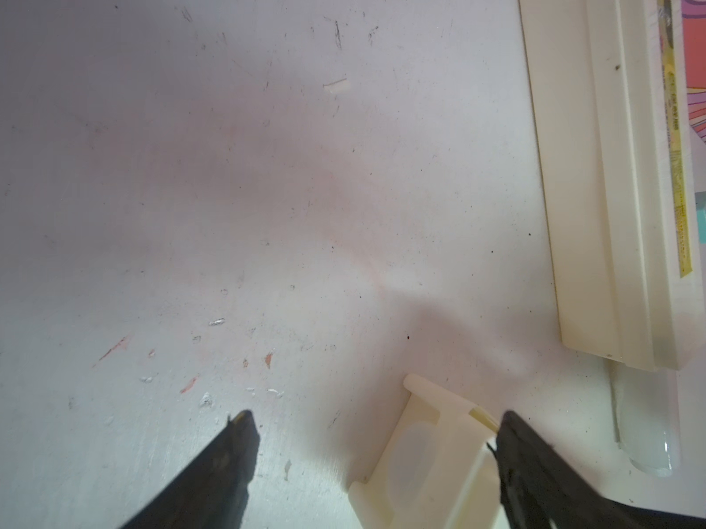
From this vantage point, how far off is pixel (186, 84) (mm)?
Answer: The camera is 156 millimetres from pixel (186, 84).
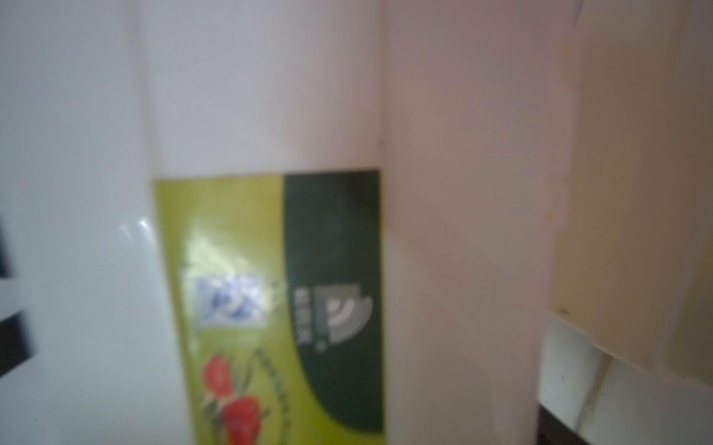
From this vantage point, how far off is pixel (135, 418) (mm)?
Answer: The camera is 63 millimetres from pixel (135, 418).
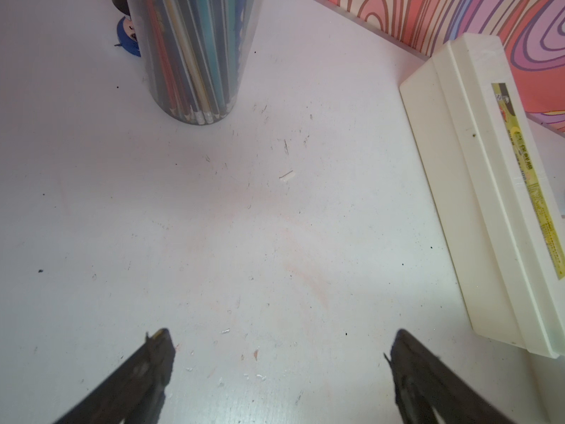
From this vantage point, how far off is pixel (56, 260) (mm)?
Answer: The camera is 175 millimetres from pixel (56, 260).
